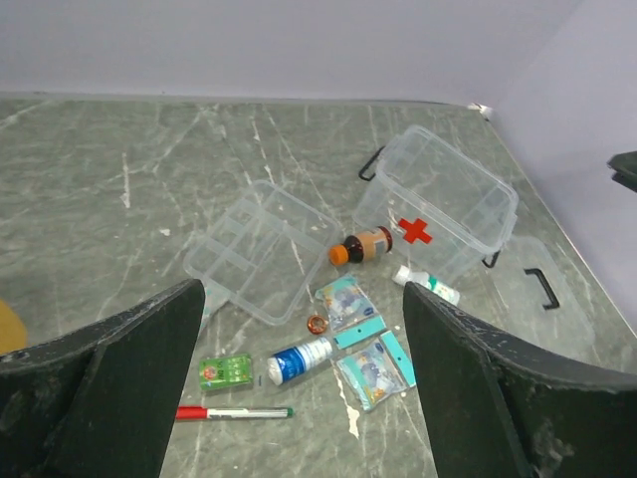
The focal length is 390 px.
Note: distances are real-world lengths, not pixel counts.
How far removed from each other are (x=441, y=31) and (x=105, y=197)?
0.688 m

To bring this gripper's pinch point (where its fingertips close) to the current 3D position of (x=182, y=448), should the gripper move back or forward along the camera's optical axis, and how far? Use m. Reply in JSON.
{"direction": "forward", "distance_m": 0.271}

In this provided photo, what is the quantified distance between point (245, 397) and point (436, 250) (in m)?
0.350

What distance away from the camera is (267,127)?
0.719m

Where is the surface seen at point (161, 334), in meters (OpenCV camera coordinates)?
(-0.043, 0.026, 0.107)

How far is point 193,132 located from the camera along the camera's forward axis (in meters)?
0.661

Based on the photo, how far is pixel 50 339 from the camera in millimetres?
438

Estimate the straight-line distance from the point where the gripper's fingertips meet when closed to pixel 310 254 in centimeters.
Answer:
45.1

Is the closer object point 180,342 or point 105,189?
point 180,342

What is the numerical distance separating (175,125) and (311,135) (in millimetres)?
244

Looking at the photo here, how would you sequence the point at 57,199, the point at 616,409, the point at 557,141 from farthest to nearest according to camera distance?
the point at 557,141 > the point at 57,199 > the point at 616,409

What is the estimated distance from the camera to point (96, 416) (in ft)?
0.249

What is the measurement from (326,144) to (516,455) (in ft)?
2.334

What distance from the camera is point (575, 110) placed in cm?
82.6

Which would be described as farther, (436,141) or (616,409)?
(436,141)

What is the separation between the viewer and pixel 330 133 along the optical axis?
0.763 meters

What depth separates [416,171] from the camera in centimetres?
71.6

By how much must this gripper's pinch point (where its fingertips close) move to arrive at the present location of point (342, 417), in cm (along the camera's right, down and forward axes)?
(3.1, 20.2, 33.8)

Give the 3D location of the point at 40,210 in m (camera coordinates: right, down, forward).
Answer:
(-0.368, -0.041, 0.512)

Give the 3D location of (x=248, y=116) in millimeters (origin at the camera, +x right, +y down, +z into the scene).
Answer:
(-128, -233, 722)

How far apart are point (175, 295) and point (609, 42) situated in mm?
974

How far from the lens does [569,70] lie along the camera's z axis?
32.56 inches

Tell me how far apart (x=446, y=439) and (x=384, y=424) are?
1.463 ft

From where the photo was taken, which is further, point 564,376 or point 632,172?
point 632,172

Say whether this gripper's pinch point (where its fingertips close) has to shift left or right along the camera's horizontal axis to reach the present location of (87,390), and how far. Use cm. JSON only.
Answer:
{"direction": "left", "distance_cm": 4.5}

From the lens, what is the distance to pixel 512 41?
840 mm

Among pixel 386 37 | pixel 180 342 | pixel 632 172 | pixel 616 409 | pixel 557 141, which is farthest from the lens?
pixel 557 141
